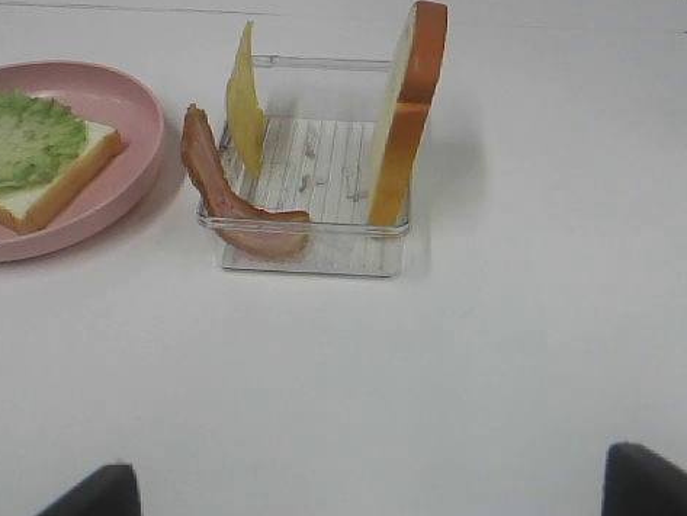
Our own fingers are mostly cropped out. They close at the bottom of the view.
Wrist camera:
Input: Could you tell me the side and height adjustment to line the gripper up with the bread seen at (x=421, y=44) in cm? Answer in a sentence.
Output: Depth aside, aligning with the bread seen at (x=421, y=44) needs a move of 4.2 centimeters right and 6.8 centimeters up.
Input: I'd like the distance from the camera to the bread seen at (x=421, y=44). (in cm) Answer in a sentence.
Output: Measured from the camera, the bread seen at (x=421, y=44) is 42.6 centimeters away.
